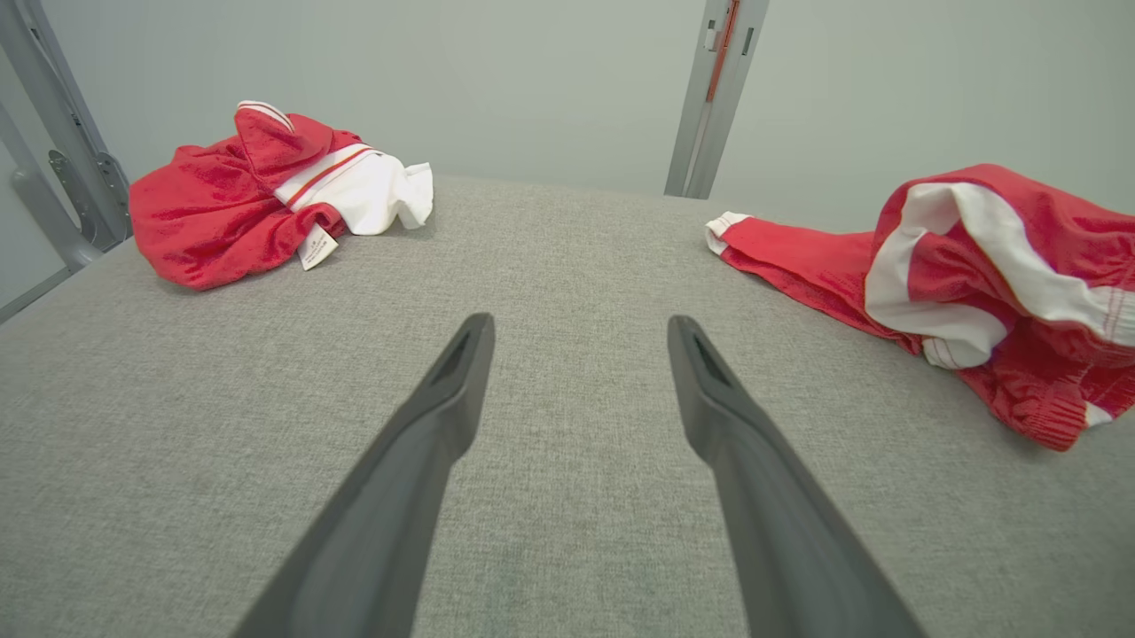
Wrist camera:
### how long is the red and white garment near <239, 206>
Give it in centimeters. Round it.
17

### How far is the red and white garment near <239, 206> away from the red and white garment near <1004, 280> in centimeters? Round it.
43

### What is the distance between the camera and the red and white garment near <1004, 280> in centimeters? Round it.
19

